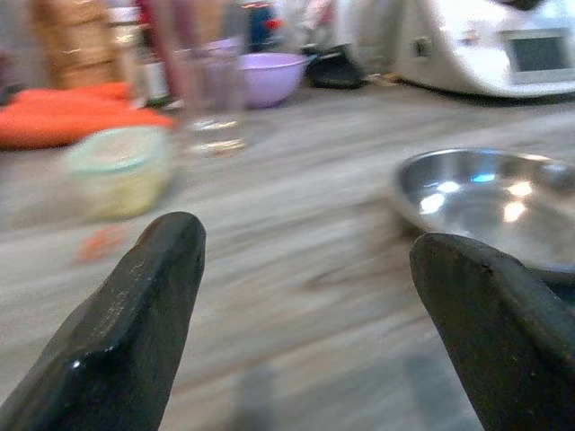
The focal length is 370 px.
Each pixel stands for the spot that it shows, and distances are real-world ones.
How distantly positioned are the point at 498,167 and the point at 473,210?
47 mm

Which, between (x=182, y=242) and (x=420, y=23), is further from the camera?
(x=420, y=23)

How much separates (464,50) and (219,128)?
36.3cm

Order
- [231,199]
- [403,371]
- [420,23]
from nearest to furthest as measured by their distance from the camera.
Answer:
[403,371] < [231,199] < [420,23]

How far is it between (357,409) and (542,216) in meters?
0.188

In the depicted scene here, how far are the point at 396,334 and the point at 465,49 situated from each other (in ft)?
1.540

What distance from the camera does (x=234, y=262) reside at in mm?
223

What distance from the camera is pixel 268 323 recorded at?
18.1 cm

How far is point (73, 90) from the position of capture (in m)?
0.497

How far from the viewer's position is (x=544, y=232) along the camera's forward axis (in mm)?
229

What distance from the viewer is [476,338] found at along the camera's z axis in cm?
7.3

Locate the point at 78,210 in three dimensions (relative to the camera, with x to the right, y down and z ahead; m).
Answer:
(-0.166, -0.003, 0.283)

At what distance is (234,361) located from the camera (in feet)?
0.533

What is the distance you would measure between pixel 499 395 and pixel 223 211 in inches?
9.09

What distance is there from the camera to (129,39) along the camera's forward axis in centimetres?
51.3

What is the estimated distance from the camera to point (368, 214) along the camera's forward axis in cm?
26.3

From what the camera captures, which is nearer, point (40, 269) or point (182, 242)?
point (182, 242)

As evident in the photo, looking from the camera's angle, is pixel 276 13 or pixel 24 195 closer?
pixel 24 195

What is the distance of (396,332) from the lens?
17.3cm

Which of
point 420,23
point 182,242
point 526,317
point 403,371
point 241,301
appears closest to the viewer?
point 526,317

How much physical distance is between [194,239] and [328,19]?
2.129 feet

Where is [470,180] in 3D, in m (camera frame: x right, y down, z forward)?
(0.129, -0.024, 0.260)

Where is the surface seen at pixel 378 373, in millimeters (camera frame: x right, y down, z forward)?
(38, 68, 155)
